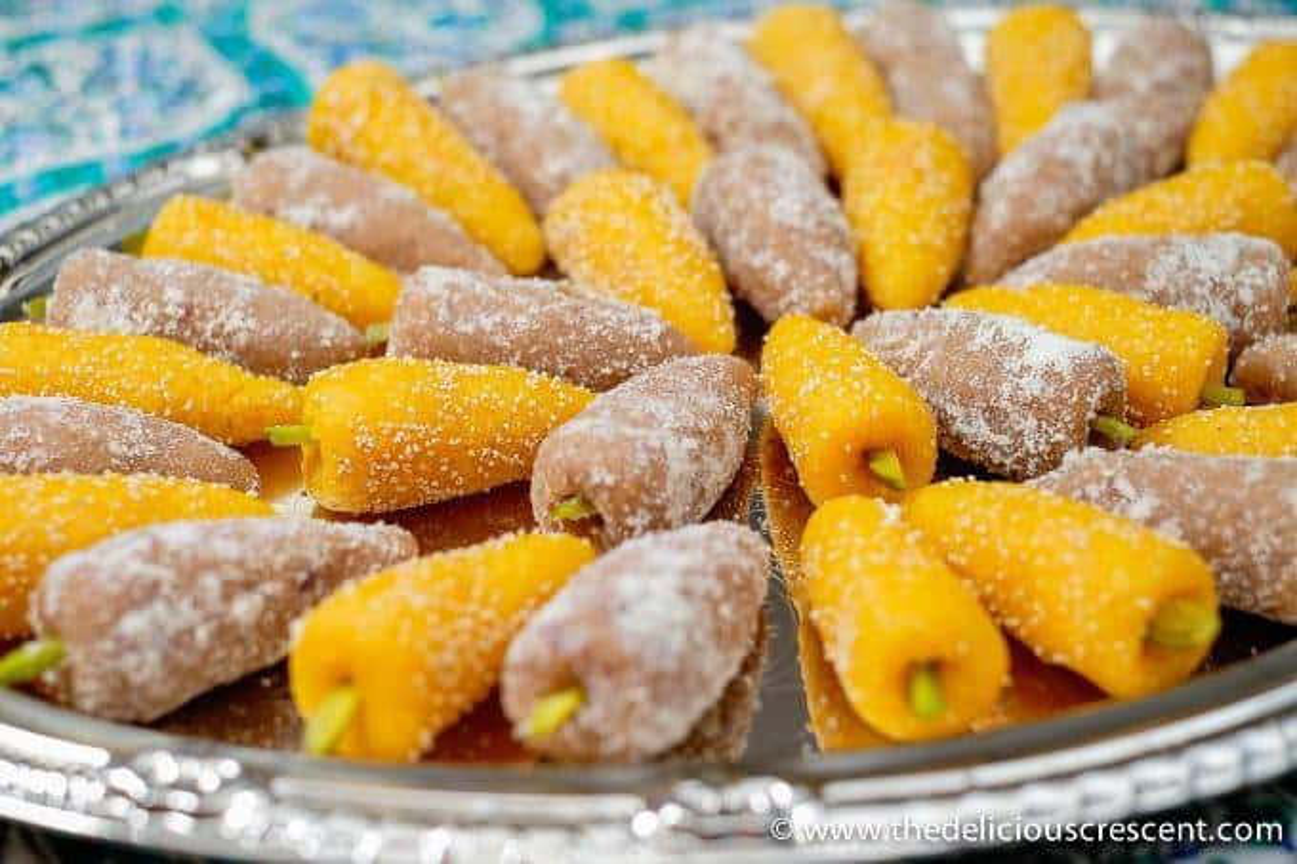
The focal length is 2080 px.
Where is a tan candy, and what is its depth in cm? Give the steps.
Position in the image: (193, 605)
Edges: (56, 670), (407, 533)
Apparent size = sqrt((407 - 56)**2 + (670 - 533)**2) = 377 px
Real size ~ 3.6 cm
Distance = focal length * real size / apparent size = 2080 * 3.6 / 377 = 19.9 cm
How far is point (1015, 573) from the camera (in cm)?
20.4
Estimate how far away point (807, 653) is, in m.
0.210
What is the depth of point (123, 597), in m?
0.195
